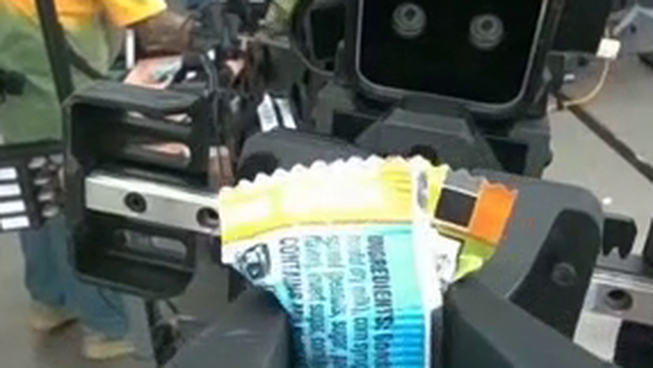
Query: Could you figure out which of the spot at [92, 142] and the spot at [391, 323] is farther away?
Result: spot at [92, 142]
Query: Tell me if the spot at [642, 261] is beyond 7 centimetres from the camera. (Y/N)
Result: Y
Query: Say which is more distant from the camera: the spot at [453, 35] or the spot at [402, 350].
Result: spot at [453, 35]
Query: Give an estimate of the distance between the spot at [590, 17] and the spot at [92, 142]. Measure in cm. Roughly is fine. Leave out the unit.
Result: 13
Query: What is the direct line distance between the spot at [642, 261] and the spot at [402, 350] (cm)? Roughly is fine. Leave out the unit.
Result: 11
Query: So how far away from us is the spot at [590, 17] in this picture (cm)? Roughly is fine. Leave out the unit.
Result: 18
Query: How much distance lies between the spot at [147, 232] and the spot at [391, 323], point to point (cm)? Roughly is fine. Leave out the unit.
Result: 13
Query: what is distance of the spot at [147, 232] to the camera
Measure in cm. Roughly is fine. Leave out the unit.
Result: 20
